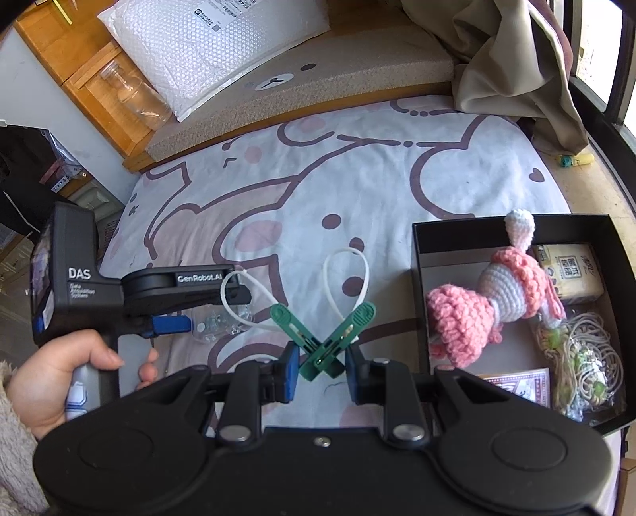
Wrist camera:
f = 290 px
Q: How far back from the lens is point 160,359, in centimeters? Just the number.
A: 29.8
Q: How far back from the lens is point 202,69, in centimeters? Just the number.
A: 41.3
Q: How far back from the lens is point 225,78, in centimeters? Just the number.
A: 44.7
Q: How far back from the lens is point 530,231, in centimeters? Just the number.
A: 17.7
